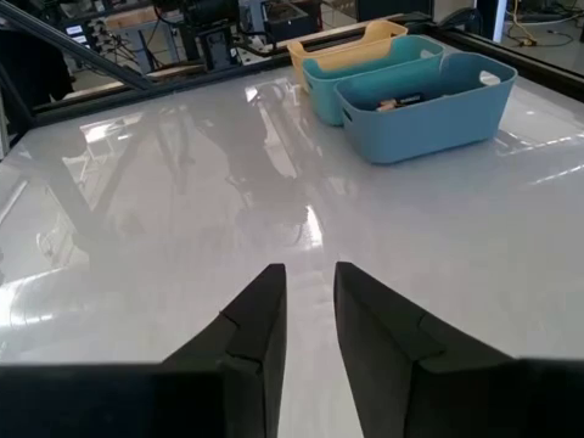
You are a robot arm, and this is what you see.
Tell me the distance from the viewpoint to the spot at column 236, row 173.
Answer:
42.7 cm
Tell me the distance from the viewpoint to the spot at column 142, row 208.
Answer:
40.2 cm
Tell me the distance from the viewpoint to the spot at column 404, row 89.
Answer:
45.0 cm
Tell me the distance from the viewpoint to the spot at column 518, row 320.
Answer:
23.8 cm
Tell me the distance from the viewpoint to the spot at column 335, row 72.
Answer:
53.2 cm
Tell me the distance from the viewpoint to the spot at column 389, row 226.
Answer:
31.9 cm
